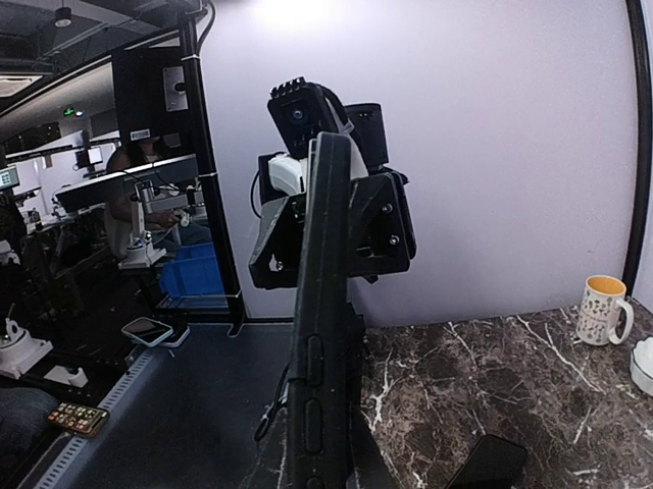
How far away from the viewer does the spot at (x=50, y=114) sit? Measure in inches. 136.8 inches.
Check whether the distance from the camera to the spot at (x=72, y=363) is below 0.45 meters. No.
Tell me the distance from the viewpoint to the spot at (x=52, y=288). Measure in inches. 101.4 inches.
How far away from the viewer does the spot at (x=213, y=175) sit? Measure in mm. 701 millimeters.
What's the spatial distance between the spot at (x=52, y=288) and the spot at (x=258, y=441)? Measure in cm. 315.8 centimeters.
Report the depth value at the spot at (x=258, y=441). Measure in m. 0.469 meters.
